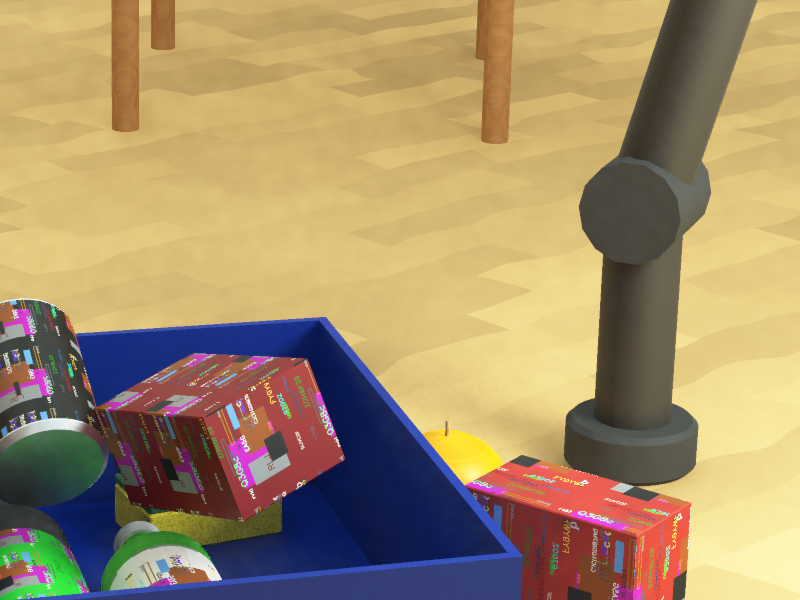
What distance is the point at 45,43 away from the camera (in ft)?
9.84

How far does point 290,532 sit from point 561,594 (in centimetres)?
22.4

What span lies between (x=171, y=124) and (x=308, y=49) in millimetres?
392

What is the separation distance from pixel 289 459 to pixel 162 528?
8.31 inches

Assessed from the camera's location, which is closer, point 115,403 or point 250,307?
point 115,403

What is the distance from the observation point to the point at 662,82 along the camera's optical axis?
5.523 ft

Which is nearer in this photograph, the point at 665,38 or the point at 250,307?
the point at 665,38

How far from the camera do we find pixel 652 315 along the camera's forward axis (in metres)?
1.74

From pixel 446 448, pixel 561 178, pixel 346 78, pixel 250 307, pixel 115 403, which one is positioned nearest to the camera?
pixel 115 403

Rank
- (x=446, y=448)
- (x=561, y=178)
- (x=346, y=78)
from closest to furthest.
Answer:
(x=446, y=448), (x=561, y=178), (x=346, y=78)

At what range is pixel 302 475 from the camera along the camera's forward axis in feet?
4.71

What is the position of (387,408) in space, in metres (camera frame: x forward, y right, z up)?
(1.555, -0.008, -0.066)

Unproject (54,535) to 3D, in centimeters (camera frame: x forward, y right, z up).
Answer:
(147.5, -19.9, -13.6)

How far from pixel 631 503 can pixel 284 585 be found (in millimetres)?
283

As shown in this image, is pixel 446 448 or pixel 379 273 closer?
pixel 446 448

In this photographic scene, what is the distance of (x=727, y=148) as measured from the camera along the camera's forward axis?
2633 mm

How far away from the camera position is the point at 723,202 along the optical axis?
2.44 meters

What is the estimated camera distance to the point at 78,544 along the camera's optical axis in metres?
1.63

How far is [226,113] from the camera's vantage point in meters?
2.71

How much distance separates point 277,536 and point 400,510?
13.8cm

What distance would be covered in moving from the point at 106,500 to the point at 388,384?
310 mm

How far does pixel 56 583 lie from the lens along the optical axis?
1.40m

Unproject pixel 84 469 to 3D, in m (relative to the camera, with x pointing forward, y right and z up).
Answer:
(1.502, -0.185, -0.099)
